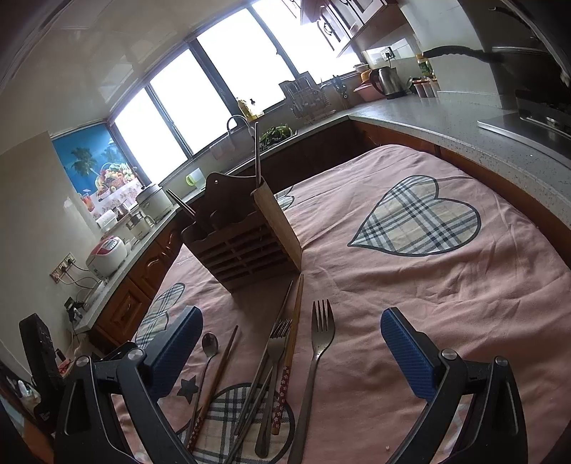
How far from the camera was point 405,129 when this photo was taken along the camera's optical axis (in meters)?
0.497

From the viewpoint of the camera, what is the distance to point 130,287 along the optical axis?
972 millimetres

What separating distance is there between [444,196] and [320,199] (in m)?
0.273

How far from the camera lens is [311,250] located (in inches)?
14.13

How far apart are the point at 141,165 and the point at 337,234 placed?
263.9 cm

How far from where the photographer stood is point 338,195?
452 mm

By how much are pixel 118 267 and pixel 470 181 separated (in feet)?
5.408

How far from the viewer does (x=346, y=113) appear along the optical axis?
3.878ft

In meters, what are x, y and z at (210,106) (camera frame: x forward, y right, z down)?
(1.729, -0.777, -1.350)

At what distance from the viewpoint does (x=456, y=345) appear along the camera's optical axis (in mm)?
127

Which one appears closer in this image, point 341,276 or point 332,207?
point 341,276

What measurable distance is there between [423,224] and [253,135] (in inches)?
65.49

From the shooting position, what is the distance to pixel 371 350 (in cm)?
17.7

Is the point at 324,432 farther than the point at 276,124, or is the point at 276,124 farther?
the point at 276,124

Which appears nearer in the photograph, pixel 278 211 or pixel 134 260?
pixel 278 211

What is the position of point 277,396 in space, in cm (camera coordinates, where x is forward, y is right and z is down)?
(18.5, -1.3, 15.3)

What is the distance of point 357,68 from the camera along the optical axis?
4.470 ft

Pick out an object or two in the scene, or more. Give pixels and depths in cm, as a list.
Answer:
- holder (246, 235): 29.9 cm
- spoon (210, 344): 28.1 cm
